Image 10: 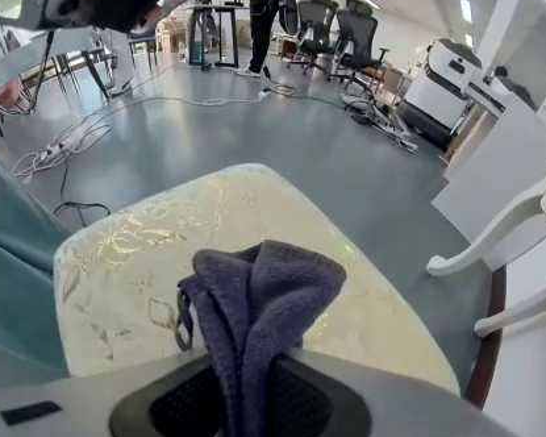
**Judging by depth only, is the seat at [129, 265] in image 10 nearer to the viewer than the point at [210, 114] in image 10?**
yes

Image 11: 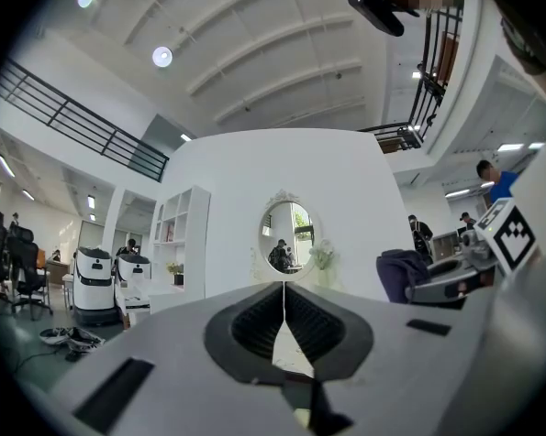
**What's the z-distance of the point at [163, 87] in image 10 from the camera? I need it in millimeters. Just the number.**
1526

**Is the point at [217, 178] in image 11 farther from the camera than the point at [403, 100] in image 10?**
no

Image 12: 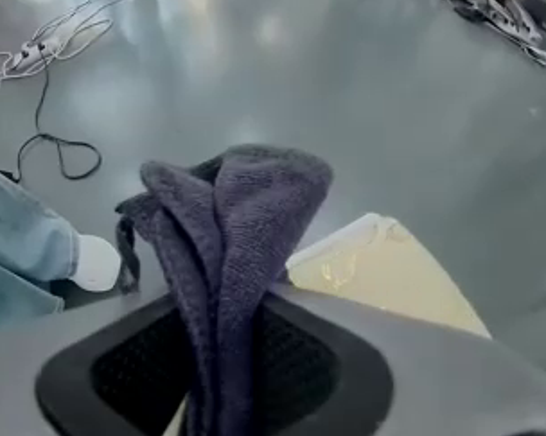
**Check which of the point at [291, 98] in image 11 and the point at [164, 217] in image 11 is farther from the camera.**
point at [291, 98] in image 11

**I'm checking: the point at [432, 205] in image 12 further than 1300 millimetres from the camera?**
no

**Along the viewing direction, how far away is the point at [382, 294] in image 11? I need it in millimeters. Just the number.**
676

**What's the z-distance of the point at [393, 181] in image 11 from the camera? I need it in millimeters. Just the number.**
795

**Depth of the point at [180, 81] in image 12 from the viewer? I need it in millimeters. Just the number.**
741

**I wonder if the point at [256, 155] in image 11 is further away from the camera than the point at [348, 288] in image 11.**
yes

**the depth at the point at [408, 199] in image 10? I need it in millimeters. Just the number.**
1033

